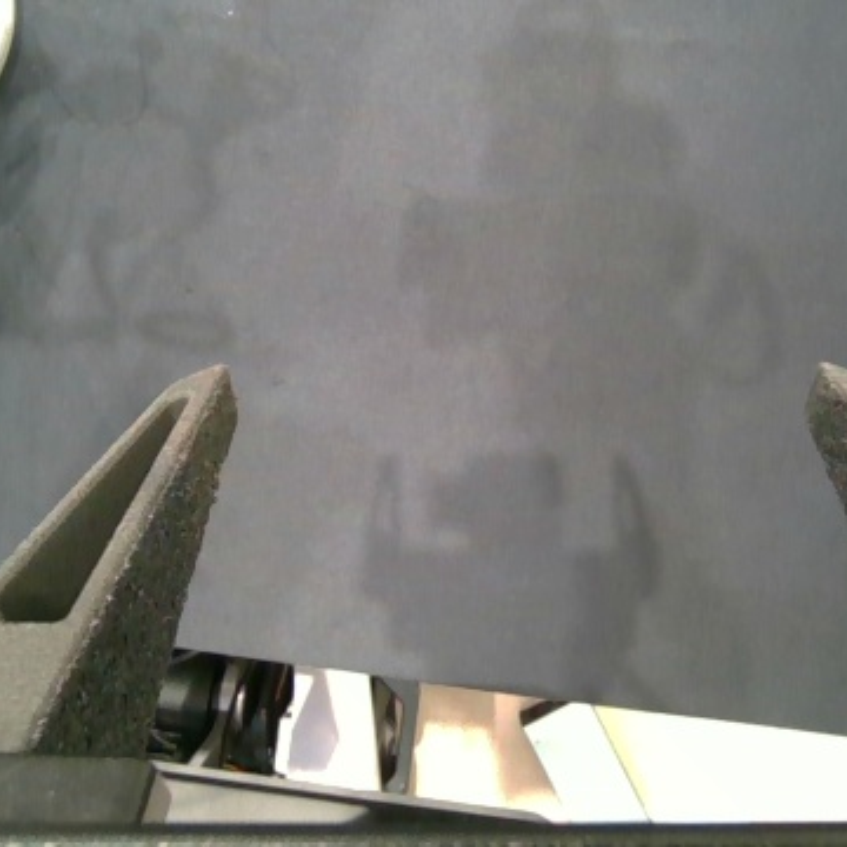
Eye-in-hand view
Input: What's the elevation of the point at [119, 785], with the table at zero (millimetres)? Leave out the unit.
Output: 279
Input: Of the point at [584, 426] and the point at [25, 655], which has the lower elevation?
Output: point at [584, 426]
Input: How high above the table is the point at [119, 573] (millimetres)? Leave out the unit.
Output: 259
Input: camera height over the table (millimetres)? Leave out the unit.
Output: 339
